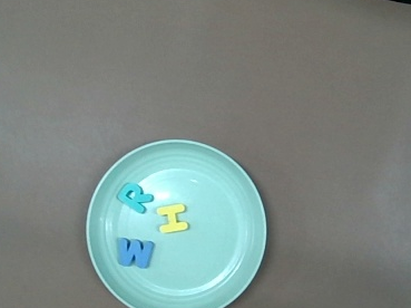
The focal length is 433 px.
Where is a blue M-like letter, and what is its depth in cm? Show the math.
Location: (133, 253)
Edges: (118, 251), (151, 256)
Size in the image = √((151 - 118)² + (256 - 251)²) = 33 px
Actual size ≈ 3.8 cm
Distance = focal length × actual size / size in the image = 433 × 3.8 / 33 = 49.9 cm
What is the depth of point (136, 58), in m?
0.509
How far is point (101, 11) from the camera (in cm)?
51.2
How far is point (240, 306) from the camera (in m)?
0.500
